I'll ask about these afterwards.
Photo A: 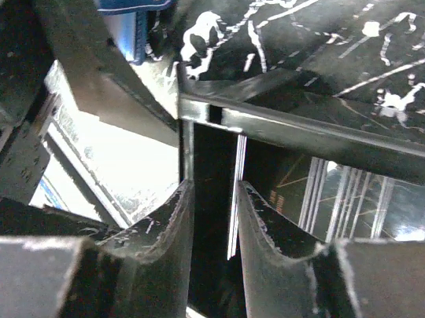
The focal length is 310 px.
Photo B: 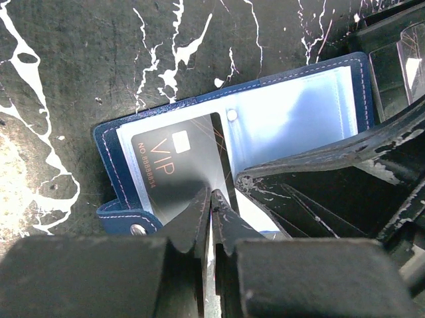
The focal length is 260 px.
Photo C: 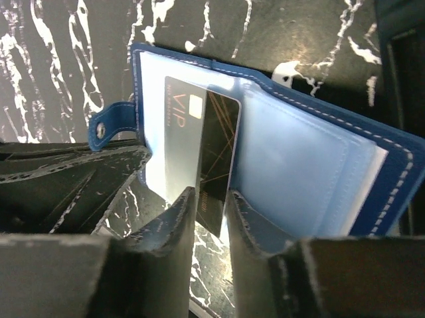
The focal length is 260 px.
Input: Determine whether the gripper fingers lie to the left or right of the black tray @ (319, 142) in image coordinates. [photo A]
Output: left
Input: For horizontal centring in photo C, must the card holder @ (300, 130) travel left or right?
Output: left
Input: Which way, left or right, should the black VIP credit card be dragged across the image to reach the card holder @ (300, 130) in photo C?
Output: right
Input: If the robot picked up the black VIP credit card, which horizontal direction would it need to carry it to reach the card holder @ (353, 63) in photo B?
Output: right
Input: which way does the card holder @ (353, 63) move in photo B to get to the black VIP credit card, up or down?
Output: down
